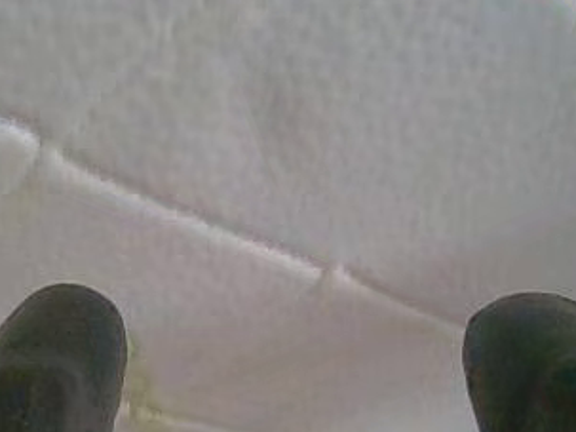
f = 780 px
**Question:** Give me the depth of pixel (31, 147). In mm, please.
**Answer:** 181mm

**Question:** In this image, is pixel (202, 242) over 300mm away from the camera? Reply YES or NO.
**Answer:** NO

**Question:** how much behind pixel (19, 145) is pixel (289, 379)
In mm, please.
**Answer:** 131mm

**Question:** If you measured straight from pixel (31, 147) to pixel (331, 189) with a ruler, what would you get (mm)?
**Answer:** 81mm

